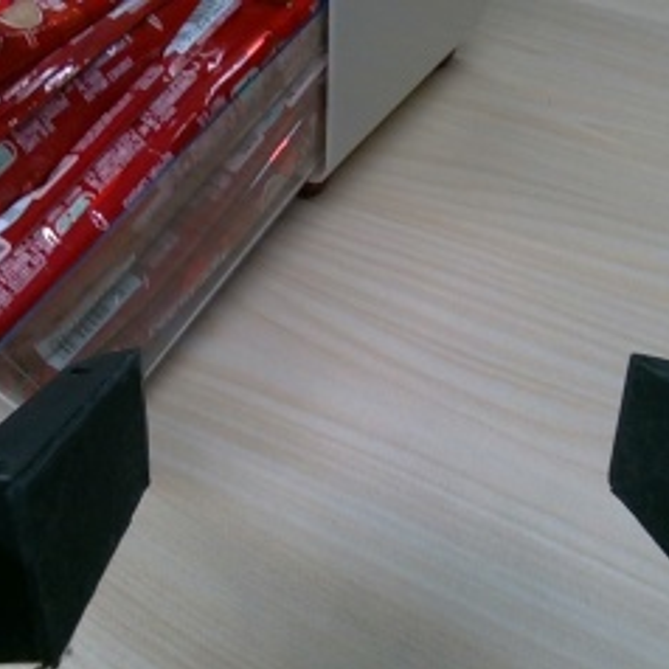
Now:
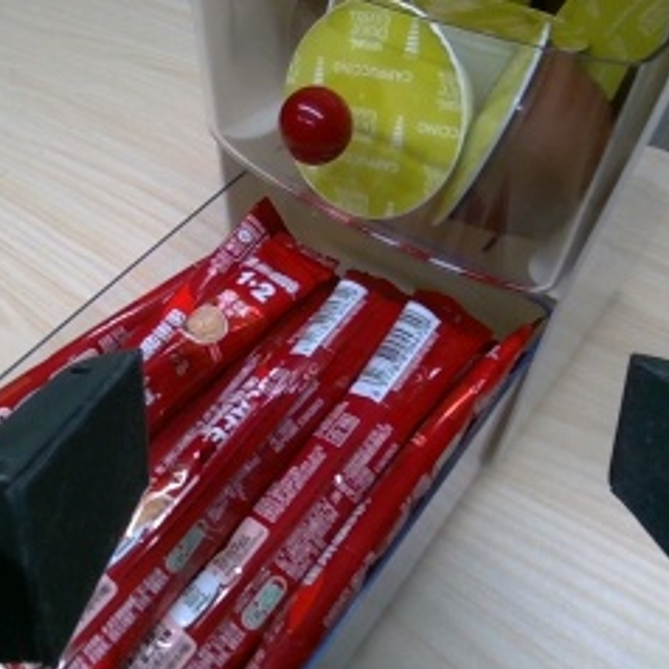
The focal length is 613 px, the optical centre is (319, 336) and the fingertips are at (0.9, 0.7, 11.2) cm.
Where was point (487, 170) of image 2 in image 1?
out of view
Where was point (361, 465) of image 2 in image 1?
[167, 104]
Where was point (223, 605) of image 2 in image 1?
[35, 214]
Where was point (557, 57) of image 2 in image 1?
out of view
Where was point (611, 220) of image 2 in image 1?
out of view
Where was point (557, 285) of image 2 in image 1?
out of view
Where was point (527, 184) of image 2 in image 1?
out of view
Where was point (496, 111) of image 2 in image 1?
out of view
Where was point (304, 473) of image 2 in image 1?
[113, 114]
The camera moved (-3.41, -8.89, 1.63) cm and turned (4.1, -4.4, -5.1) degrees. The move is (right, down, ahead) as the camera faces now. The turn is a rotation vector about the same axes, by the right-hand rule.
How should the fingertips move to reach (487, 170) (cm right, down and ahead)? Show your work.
In image 1: out of view, so can't triangulate
Depth by eye ~ 13.8 cm
Right of the camera = (x - centre x) * depth / focal length = (487 - 319) * 13.8 / 613 = 3.8 cm
Down from the camera = (y - centre y) * depth / focal length = (170 - 336) * 13.8 / 613 = -3.7 cm
Offset = (right, down, depth) - fingertips = (3.8, -3.7, 13.8) - (0.9, 0.7, 11.2) = (2.9, -4.4, 2.6) cm
Between the fingers? no
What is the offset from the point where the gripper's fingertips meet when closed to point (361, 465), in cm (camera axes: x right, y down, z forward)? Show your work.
In image 1: (167, 104)
Lens distortion: small
Without the rotation = (167, 104) rotated by (-4.1, 4.4, 5.1) degrees = (238, 146)
Disparity in y = 146 - 465 = -319 px
Pixels from centre = 146 - 336 = -190 px
Depth = (focal length * move down - pixels from centre * move ahead) / disparity = (613 * (-8.89) - (-190) * 1.63) / (-319) = (-5449.57 - (-309.7)) / (-319) = -5139.87 / (-319) = 16.1 cm
Right of the camera = (x - centre x) * depth / focal length = (361 - 319) * 16.1 / 613 = 1.1 cm
Down from the camera = (y - centre y) * depth / focal length = (465 - 336) * 16.1 / 613 = 3.4 cm
Offset = (right, down, depth) - fingertips = (1.1, 3.4, 16.1) - (0.9, 0.7, 11.2) = (0.2, 2.7, 4.9) cm
Between the fingers? no
